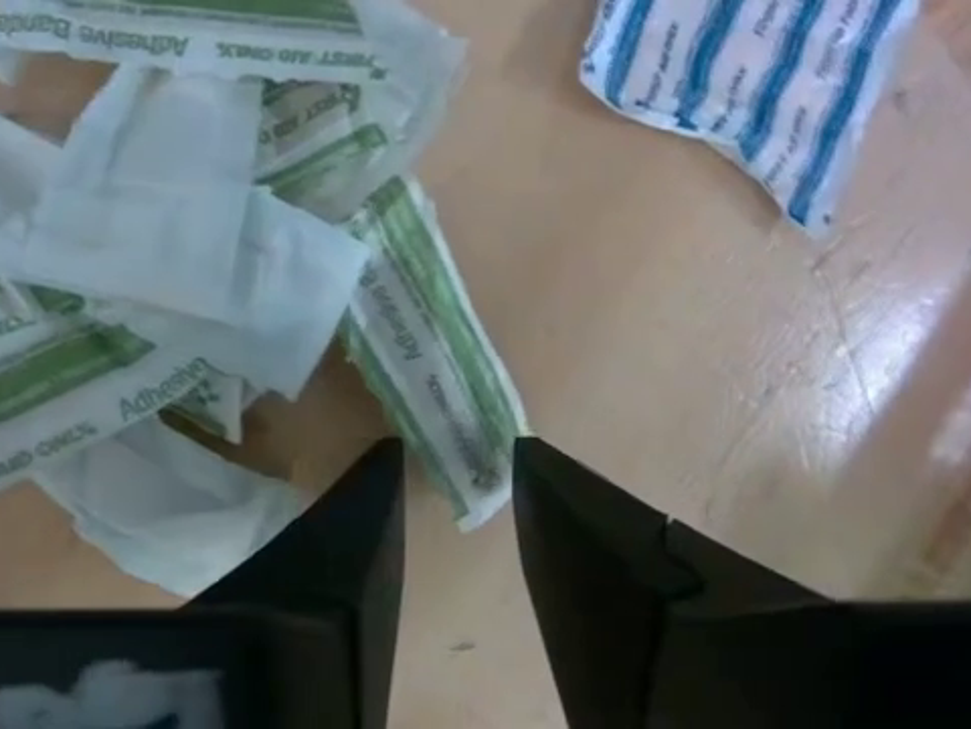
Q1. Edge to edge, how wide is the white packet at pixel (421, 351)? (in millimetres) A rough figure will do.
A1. 20 mm

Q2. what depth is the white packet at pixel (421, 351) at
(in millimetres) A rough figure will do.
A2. 101 mm

